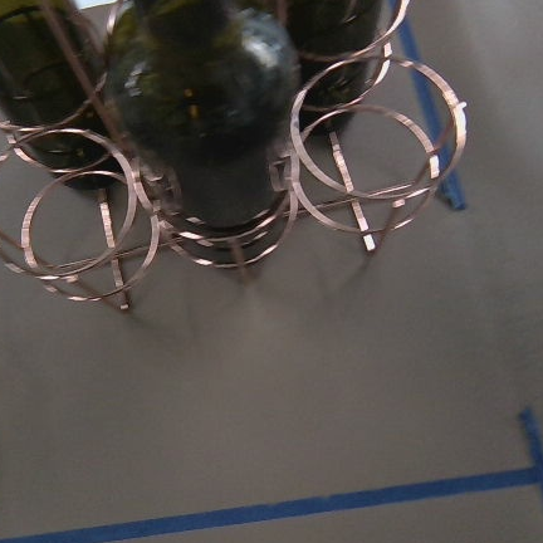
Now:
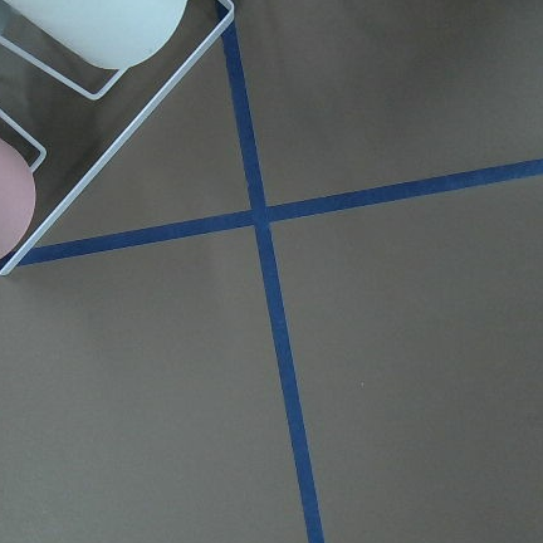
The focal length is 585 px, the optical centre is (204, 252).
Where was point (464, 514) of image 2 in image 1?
out of view
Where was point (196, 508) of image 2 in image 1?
out of view
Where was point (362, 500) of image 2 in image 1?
out of view
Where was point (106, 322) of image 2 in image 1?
out of view
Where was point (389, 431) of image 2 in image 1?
out of view
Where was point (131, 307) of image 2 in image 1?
out of view
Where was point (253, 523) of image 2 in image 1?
out of view
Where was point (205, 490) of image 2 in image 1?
out of view
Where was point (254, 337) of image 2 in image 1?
out of view
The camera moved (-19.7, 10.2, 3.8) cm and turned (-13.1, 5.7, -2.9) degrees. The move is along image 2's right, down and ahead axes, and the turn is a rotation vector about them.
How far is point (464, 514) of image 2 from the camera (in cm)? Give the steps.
In image 1: out of view, so can't triangulate
Depth by eye ≈ 36.0 cm
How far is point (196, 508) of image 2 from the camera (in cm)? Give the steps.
In image 1: out of view, so can't triangulate
Depth by eye ≈ 37.1 cm
